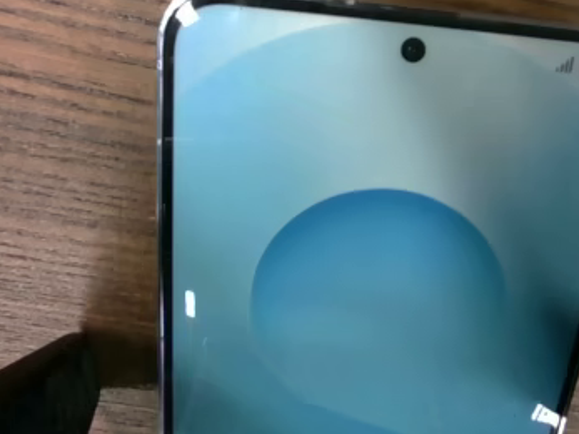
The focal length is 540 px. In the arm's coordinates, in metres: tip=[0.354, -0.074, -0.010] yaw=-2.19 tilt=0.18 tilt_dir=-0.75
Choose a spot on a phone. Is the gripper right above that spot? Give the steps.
Phone: pixel (399, 144)
Where the gripper would land: (349, 355)
Error right in the image ≈ 0.008 m
Error up in the image ≈ 0.039 m
Image right, in the arm's axes = (cos(yaw), sin(yaw)) = (cos(-2.19), sin(-2.19)) = (-0.580, -0.814)
Image up, in the arm's axes = (-sin(yaw), cos(yaw)) = (0.814, -0.580)
Move = error right × image right + error up × image up = 0.008 × (-0.580, -0.814) + 0.039 × (0.814, -0.580) = (0.027, -0.029) m
Target = tip + move = (0.354, -0.074) + (0.027, -0.029) = (0.381, -0.103) m
Length of the move = √(0.027² + (-0.029)²) = 0.040 m
Lined up (within 0.02 m)? 0.040 ≥ 0.02, so no
